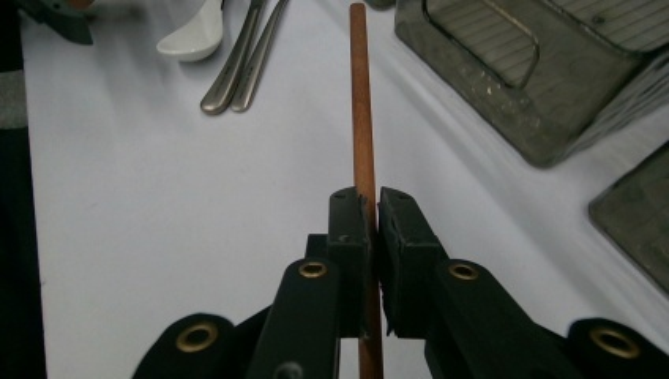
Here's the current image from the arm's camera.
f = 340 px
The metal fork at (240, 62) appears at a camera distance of 24.4 centimeters.
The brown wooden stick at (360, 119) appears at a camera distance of 10.7 centimeters.
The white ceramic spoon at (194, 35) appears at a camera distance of 25.5 centimeters.
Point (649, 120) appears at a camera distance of 19.7 centimeters.
